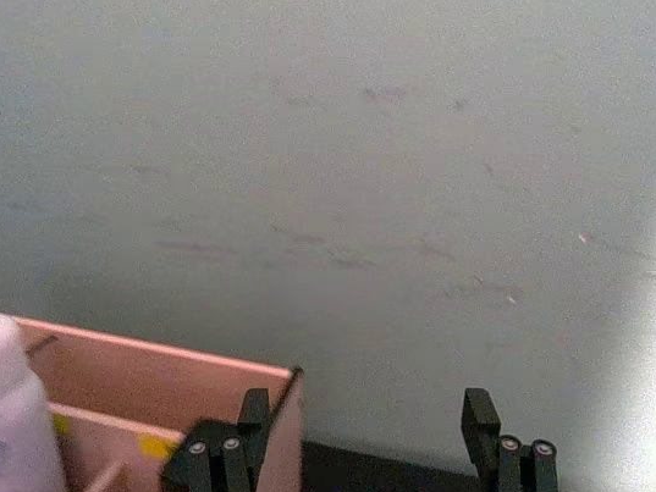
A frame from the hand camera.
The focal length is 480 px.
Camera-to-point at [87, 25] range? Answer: Approximately 33 centimeters
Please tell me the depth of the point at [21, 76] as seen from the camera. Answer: Approximately 36 centimeters
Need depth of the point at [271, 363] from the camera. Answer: Approximately 41 centimeters
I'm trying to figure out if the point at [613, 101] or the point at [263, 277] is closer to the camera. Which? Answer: The point at [613, 101]
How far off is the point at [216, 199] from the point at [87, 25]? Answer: Approximately 14 centimeters
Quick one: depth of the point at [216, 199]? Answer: Approximately 36 centimeters
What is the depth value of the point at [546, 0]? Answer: Approximately 27 centimeters
